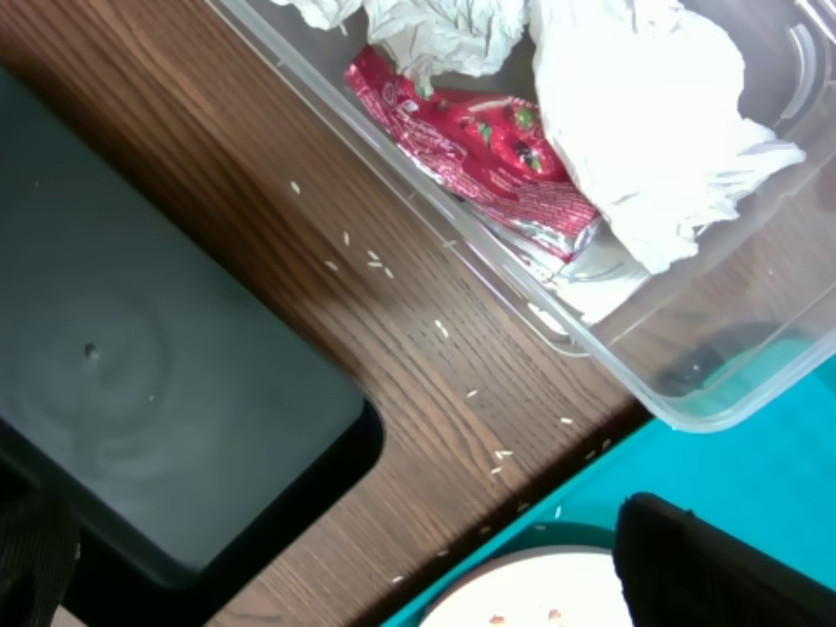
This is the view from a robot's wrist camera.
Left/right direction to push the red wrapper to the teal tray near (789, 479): right.
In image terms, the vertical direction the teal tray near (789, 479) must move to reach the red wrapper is up.
